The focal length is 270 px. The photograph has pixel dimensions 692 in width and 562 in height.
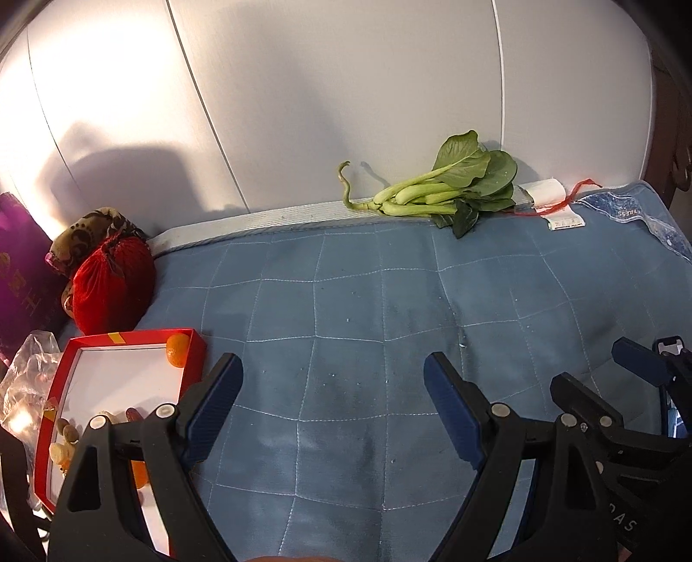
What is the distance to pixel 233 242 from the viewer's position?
352 mm

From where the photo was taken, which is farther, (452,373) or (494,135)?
(494,135)

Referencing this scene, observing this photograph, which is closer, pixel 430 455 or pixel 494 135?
pixel 430 455

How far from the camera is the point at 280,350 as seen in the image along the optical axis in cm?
23.2

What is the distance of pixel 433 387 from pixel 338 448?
0.112 m

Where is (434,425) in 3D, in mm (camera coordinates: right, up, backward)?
(75, -104, -166)

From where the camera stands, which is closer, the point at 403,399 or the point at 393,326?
the point at 403,399

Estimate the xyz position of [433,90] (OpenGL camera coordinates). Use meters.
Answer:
(0.121, 0.234, -0.243)

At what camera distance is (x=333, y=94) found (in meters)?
0.264

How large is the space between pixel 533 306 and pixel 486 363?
3.09 inches

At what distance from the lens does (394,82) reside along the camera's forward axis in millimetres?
244

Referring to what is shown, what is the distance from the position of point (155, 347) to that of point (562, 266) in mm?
467

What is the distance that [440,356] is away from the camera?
0.104 m

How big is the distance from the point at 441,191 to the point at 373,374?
0.761ft

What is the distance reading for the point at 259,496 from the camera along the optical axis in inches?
5.76

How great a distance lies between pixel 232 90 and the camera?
0.843 feet

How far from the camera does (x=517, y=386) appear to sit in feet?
0.529

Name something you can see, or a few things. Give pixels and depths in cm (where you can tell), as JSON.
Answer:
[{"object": "quilt", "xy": [366, 302], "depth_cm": 24.9}, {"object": "wall", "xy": [108, 95]}]
